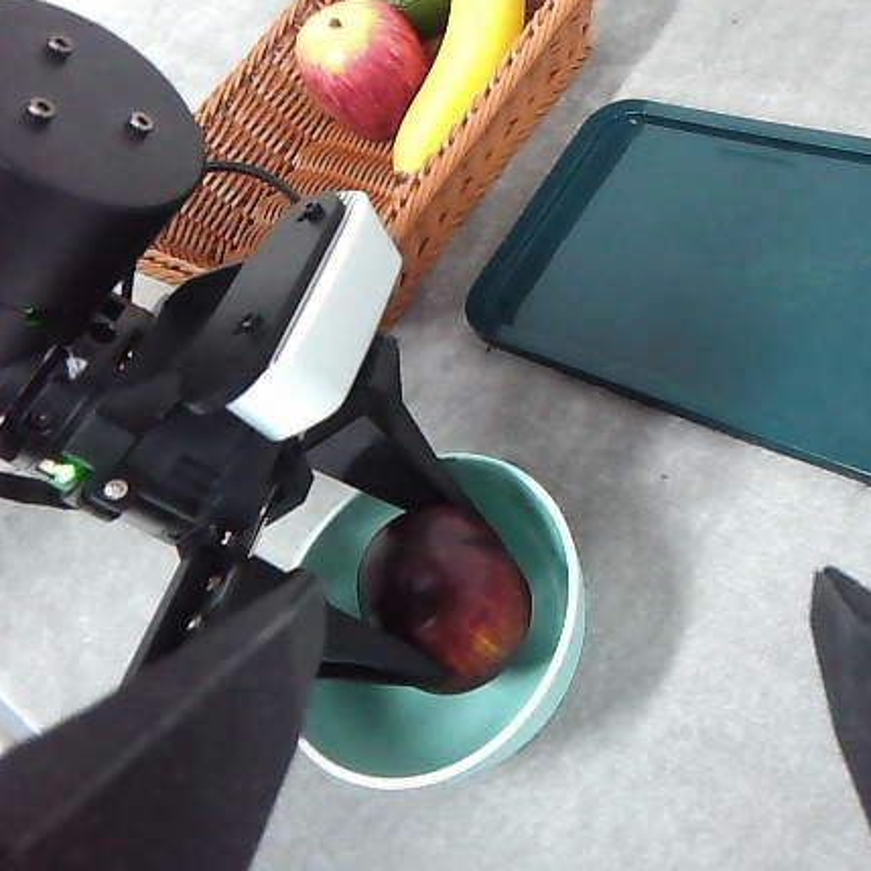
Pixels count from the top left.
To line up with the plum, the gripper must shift left.
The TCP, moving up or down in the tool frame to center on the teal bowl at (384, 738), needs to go 15.7 cm down.
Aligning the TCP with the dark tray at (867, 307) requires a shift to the right.
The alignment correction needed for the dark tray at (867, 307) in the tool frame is 12.8 cm to the right and 4.0 cm down.
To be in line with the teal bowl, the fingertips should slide 6.3 cm to the left.
